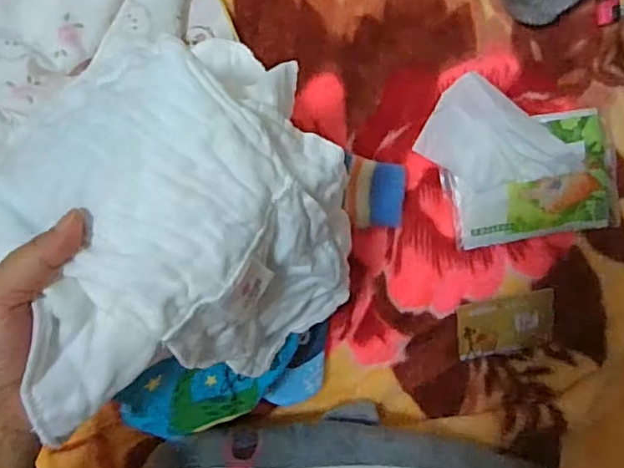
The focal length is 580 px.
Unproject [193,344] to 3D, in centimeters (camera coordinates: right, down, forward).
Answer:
(-6.3, 5.9, 30.3)

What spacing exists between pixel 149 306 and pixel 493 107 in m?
0.327

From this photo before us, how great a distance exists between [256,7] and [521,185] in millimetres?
259

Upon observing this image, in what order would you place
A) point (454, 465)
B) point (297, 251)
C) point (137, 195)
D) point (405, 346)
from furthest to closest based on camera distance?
point (405, 346), point (454, 465), point (297, 251), point (137, 195)

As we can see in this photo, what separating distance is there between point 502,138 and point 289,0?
0.205m

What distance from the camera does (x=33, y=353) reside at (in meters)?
0.269

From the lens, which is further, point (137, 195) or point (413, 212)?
point (413, 212)

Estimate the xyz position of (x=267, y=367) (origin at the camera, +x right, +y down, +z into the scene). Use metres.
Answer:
(-0.032, 0.094, 0.407)

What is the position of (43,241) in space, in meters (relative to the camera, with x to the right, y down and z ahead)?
(-0.127, 0.004, 0.266)

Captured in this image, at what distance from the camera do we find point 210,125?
0.938 ft

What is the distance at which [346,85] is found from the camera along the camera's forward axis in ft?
1.566

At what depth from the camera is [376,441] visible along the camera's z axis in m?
0.459

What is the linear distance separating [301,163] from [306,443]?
240 mm

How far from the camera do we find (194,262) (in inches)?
11.07

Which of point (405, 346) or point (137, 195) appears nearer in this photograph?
point (137, 195)

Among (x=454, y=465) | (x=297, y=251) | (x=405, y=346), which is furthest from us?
(x=405, y=346)

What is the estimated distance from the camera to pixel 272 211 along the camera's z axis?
0.993 ft

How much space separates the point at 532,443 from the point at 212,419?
292mm

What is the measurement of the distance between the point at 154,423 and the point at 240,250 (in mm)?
169

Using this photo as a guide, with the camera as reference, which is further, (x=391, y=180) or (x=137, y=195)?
(x=391, y=180)

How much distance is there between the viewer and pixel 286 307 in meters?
0.372

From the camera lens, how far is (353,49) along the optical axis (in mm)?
474

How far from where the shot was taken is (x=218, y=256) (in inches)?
11.15
